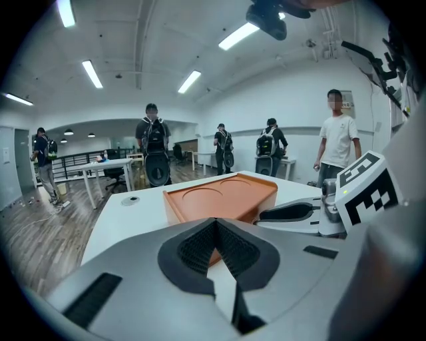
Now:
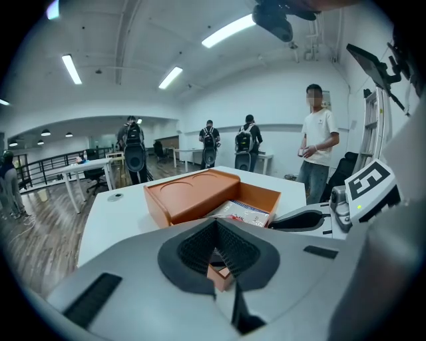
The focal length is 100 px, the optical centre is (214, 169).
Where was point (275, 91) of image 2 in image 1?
[296, 92]
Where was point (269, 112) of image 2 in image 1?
[291, 115]
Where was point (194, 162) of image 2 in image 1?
[212, 166]
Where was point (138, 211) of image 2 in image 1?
[155, 222]
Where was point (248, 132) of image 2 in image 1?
[270, 135]
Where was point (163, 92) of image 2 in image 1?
[182, 97]
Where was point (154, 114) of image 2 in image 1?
[173, 117]
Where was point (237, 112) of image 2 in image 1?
[258, 115]
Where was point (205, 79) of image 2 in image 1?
[223, 83]
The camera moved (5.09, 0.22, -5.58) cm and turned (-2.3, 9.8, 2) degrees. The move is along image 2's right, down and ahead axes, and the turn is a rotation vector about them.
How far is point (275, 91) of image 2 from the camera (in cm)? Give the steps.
In image 1: (296, 92)
Lens distortion: too large to triangulate
Depth by eye ≈ 183.7 cm
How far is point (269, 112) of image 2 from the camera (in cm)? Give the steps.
In image 1: (291, 115)
Lens distortion: too large to triangulate
Depth by eye ≈ 208.2 cm
